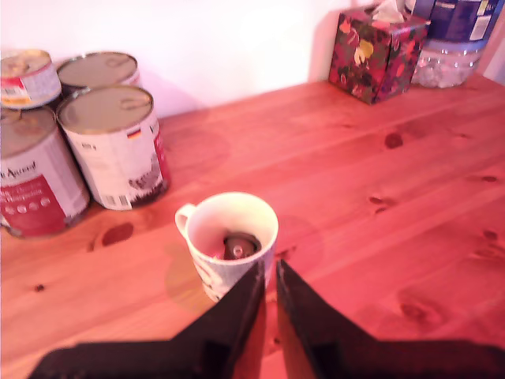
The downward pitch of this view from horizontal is 43 deg.
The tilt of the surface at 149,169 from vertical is 1 deg.
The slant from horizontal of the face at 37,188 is 87 deg.
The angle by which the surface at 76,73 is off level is 2 deg.
